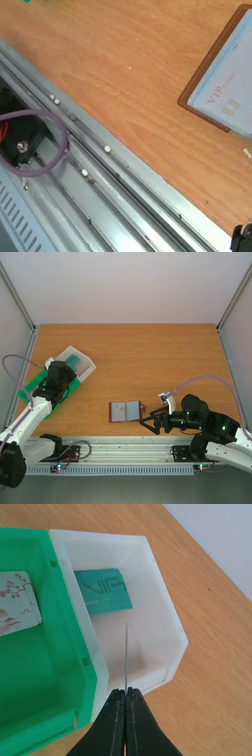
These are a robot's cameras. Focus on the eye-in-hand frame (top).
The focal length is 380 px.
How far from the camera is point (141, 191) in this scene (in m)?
0.354

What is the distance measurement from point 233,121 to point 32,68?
29.4cm

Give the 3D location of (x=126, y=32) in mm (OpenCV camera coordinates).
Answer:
(0, -104, 420)

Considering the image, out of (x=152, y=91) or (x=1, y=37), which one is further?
(x=1, y=37)

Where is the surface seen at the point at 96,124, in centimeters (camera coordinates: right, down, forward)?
(-3.2, -0.2, 40.6)

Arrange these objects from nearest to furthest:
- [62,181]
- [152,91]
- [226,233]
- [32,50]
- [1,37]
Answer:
[226,233] < [152,91] < [62,181] < [32,50] < [1,37]

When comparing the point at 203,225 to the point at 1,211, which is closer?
the point at 203,225

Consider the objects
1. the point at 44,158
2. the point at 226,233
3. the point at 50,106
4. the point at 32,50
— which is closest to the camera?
the point at 226,233

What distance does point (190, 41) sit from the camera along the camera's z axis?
1.208 feet

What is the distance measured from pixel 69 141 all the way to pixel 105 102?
61 millimetres

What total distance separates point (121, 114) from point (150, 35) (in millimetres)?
88

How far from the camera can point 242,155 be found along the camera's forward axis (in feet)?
1.015

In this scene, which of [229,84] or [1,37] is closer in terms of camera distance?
[229,84]

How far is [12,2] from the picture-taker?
23.23 inches

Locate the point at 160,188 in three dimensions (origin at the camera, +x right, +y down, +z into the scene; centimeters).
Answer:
(2.9, 5.4, 34.1)

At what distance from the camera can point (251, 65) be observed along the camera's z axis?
12.46 inches

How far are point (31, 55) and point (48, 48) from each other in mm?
34

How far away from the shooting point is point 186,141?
1.112 ft

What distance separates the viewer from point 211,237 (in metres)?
0.306

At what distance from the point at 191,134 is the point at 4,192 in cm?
24.3

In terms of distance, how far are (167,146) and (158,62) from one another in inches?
3.47

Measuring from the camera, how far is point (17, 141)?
1.480 feet

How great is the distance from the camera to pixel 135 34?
411mm
